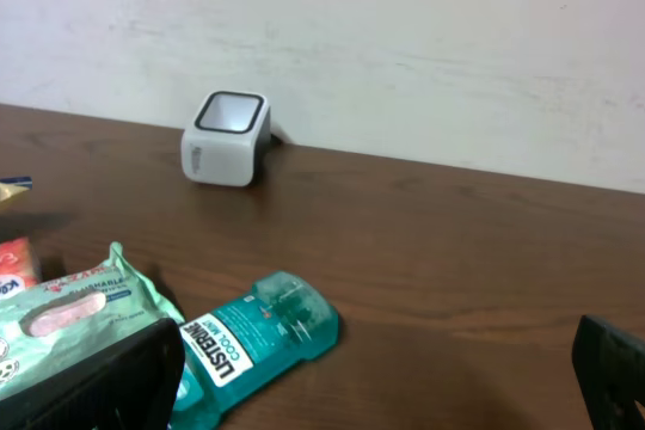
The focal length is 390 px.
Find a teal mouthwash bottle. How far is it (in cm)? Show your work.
Pixel: (271, 330)
Edges: (212, 311), (263, 384)
Size in the image = sqrt((263 - 212)**2 + (384 - 311)**2) = 89 px
Real size ~ 6.2 cm
Depth = focal length * real size / size in the image = 390 * 6.2 / 89 = 27.2 cm
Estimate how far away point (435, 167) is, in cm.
60.1
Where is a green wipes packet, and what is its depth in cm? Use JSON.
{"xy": [78, 312], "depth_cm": 25.1}
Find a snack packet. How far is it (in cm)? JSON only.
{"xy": [16, 278], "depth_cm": 27.2}
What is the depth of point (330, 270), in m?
0.370
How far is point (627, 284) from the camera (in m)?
0.401
